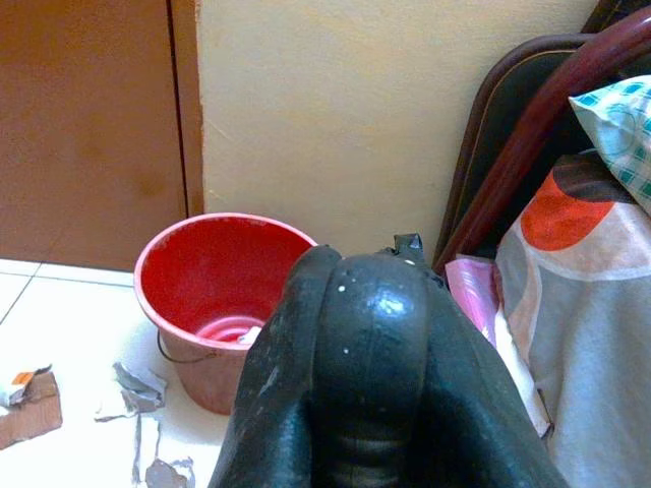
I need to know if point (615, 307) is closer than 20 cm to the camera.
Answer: No.
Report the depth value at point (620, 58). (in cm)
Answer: 45.7 cm.
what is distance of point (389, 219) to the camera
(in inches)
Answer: 31.4 in.
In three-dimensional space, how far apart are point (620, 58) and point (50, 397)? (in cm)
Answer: 97.4 cm.
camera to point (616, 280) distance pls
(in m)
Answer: 0.412 m.
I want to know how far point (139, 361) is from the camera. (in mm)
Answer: 788 mm.
